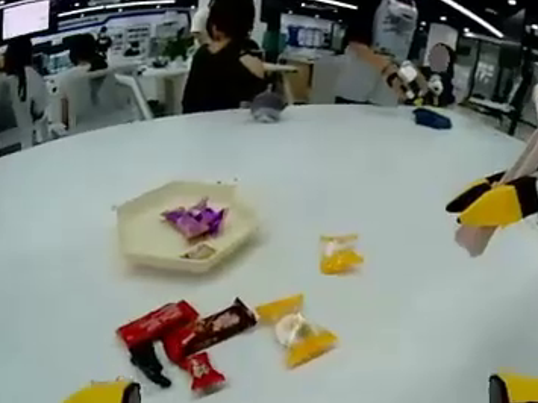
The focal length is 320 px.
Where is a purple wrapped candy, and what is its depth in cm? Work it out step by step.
Location: (193, 218)
Edge pixels: (175, 228), (226, 211)
Size in pixels = √((226 − 175)² + (228 − 211)²) = 54 px
Physical size ≈ 7.5 cm
Depth = focal length × physical size ÷ size in pixels = 320 × 7.5 ÷ 54 = 44.4 cm
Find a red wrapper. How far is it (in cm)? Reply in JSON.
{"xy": [155, 323], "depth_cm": 28.0}
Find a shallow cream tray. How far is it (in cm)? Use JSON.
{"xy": [140, 229], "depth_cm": 41.8}
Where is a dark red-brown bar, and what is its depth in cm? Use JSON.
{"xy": [215, 324], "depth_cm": 29.3}
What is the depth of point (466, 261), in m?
0.448
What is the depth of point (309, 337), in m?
0.296
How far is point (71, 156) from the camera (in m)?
0.649
